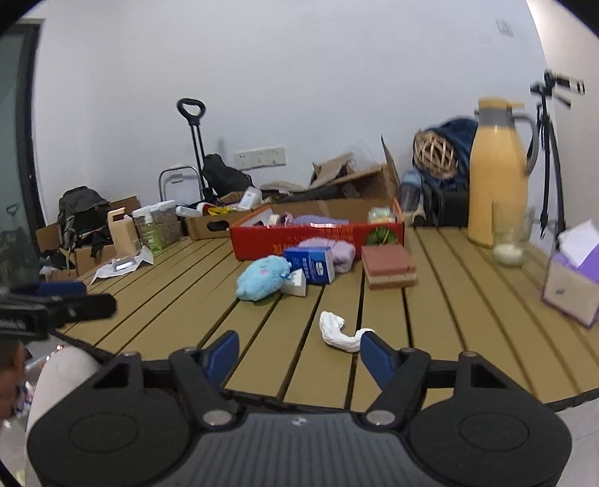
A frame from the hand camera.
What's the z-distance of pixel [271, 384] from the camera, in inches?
approx. 10 inches
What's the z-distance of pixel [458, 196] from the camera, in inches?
approx. 26 inches
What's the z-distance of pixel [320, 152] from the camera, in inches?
approx. 46 inches
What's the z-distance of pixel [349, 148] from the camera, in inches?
approx. 42 inches
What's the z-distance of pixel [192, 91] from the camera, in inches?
approx. 45 inches
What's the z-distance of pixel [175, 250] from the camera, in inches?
approx. 28 inches
